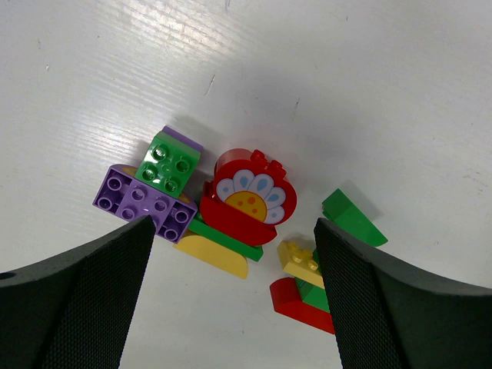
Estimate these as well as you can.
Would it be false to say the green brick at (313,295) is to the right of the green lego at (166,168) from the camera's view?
no
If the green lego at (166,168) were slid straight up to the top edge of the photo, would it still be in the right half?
no
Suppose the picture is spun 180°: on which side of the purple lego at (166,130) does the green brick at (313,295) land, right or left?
left
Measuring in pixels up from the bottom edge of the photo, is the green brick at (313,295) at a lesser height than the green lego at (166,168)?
yes
